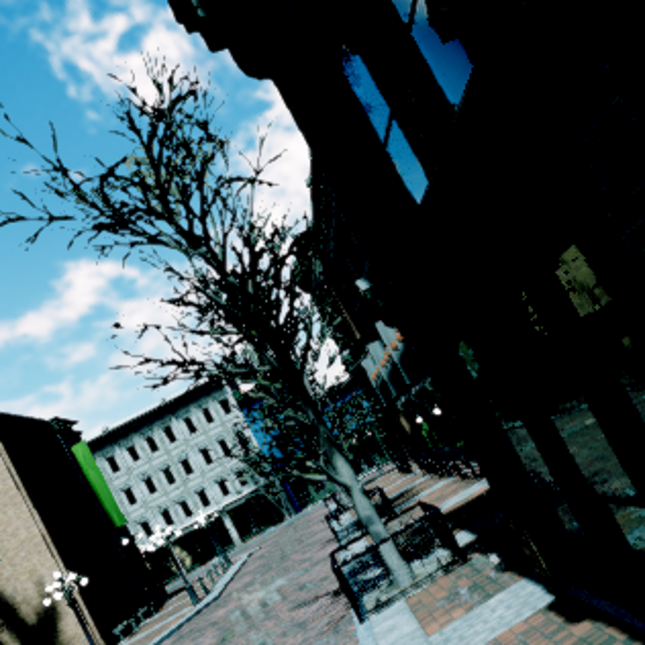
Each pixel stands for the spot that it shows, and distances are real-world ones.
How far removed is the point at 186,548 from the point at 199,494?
436cm

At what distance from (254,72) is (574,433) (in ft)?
19.3

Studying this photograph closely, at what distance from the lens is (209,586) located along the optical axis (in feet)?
105

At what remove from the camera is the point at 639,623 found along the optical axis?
16.7 ft

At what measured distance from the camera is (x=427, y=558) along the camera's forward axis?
12229mm

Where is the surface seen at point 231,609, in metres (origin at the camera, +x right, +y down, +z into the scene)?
(-2.91, 9.54, 21.23)

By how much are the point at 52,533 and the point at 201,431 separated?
1036 inches

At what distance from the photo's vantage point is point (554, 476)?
558cm

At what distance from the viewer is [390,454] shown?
5349 centimetres

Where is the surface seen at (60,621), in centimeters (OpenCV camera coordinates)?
(-1098, 1292, 2844)

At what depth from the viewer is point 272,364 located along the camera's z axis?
38.4ft

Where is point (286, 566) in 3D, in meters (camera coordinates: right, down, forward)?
(-1.27, 9.39, 24.39)

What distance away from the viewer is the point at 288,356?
470 inches

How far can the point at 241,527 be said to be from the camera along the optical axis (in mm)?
54340

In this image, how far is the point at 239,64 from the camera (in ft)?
27.8
